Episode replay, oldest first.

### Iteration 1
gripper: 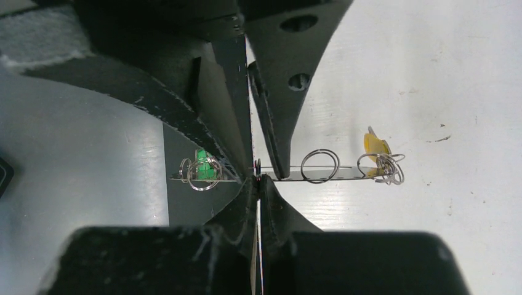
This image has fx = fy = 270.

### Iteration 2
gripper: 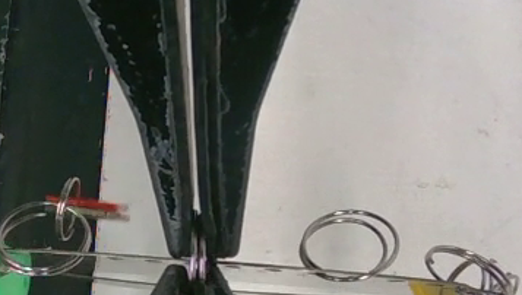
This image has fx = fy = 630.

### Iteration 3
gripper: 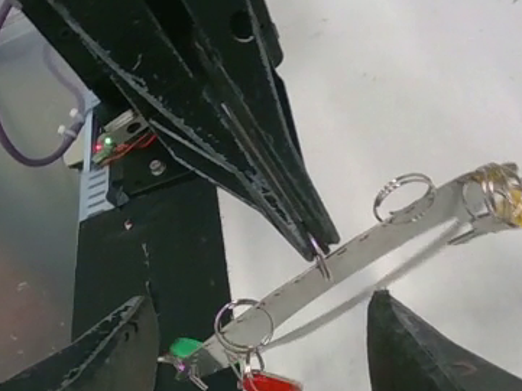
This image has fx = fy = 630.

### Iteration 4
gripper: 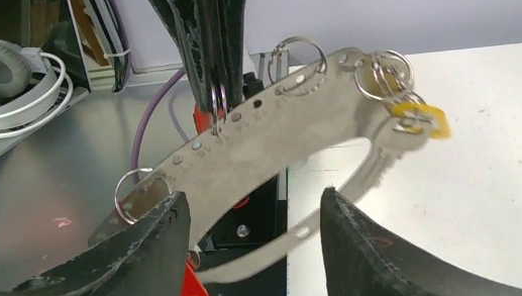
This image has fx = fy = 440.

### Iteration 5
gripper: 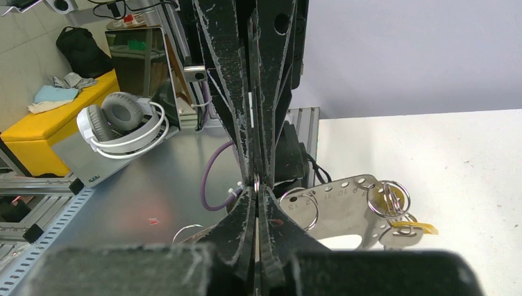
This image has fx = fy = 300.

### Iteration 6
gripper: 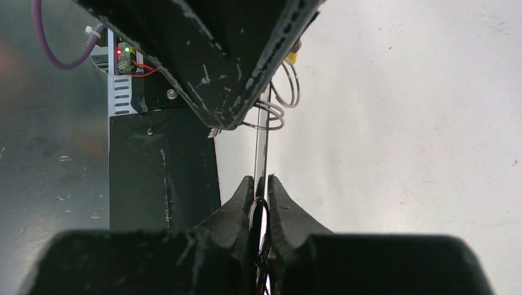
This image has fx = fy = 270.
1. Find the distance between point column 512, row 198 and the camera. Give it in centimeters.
Roughly 35.9 centimeters from the viewpoint.
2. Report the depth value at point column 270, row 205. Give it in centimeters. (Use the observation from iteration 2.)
36.5 centimeters.
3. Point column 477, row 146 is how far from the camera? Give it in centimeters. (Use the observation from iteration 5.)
52.8 centimeters.
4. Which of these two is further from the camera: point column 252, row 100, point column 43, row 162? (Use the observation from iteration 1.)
Point column 43, row 162 is further away.
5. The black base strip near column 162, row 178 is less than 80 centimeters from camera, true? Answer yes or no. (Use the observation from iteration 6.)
yes
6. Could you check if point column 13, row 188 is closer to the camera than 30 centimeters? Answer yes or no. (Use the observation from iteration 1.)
no
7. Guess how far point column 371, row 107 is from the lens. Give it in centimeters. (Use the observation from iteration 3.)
I'd estimate 49.1 centimeters.
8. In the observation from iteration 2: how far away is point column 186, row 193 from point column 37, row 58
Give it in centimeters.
Around 27.2 centimeters.
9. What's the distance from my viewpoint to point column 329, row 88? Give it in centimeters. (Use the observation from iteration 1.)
The depth is 33.2 centimeters.
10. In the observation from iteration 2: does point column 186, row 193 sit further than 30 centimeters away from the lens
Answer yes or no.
no
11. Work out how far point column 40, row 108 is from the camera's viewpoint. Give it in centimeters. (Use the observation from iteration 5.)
Its depth is about 222.2 centimeters.
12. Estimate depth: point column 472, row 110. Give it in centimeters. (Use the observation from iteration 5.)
I'd estimate 66.2 centimeters.
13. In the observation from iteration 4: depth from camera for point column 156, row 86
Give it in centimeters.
Maybe 74.9 centimeters.
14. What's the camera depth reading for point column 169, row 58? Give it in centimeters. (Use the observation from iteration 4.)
Its depth is about 76.9 centimeters.
